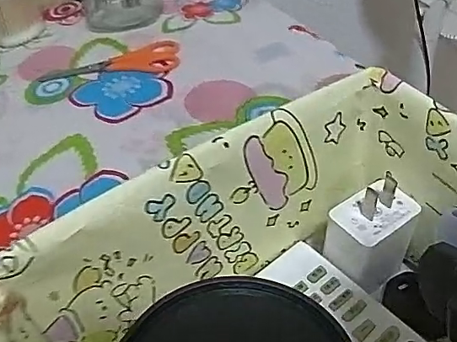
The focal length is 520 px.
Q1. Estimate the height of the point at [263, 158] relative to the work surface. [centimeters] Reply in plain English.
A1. Measured up from the work surface, the point at [263, 158] is at 8.4 centimeters.

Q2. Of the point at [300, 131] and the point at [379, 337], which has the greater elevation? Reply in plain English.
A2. The one that's higher is the point at [300, 131].

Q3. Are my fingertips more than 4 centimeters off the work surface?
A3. Yes

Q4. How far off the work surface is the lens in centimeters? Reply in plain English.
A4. The camera is 22.1 centimeters above the work surface.

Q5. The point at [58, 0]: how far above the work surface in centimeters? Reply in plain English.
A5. Measured up from the work surface, the point at [58, 0] is at 0.0 centimeters.

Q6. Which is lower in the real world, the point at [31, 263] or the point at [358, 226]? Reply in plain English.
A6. The one that's lower is the point at [358, 226].

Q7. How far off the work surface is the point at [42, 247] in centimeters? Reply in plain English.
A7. Relative to the work surface, the height of the point at [42, 247] is 9.6 centimeters.

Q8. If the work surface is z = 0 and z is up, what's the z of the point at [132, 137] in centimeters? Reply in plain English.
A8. Relative to the work surface, the height of the point at [132, 137] is 0.0 centimeters.

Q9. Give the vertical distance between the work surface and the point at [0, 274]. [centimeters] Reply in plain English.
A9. Relative to the work surface, the height of the point at [0, 274] is 9.6 centimeters.

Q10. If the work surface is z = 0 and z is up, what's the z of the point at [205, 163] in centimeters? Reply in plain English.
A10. Relative to the work surface, the height of the point at [205, 163] is 9.4 centimeters.

